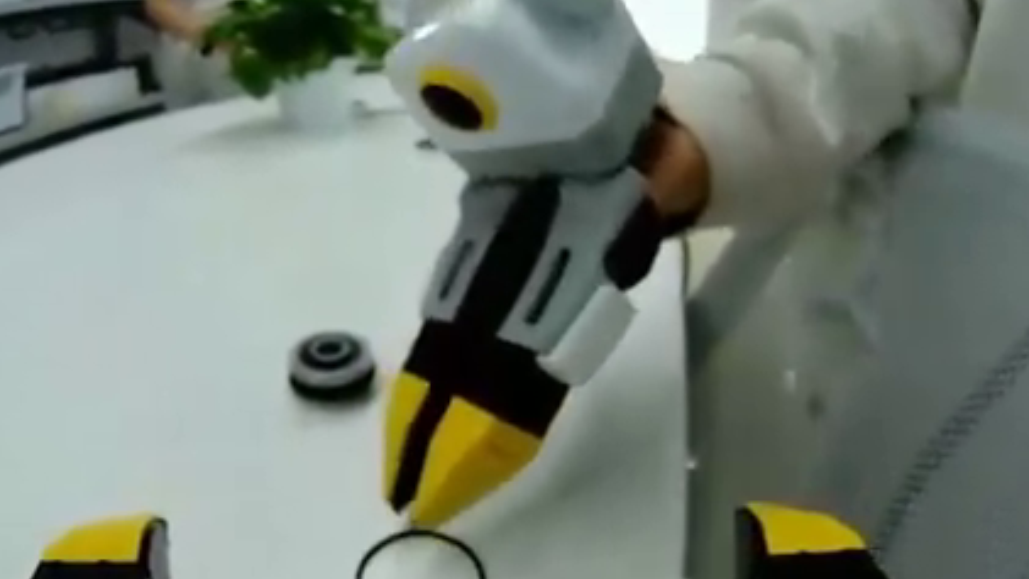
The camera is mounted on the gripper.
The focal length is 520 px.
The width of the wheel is 4.1 centimeters.
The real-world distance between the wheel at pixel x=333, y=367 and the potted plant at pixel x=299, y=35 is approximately 71.2 centimeters.
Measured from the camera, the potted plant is 76.3 centimeters away.
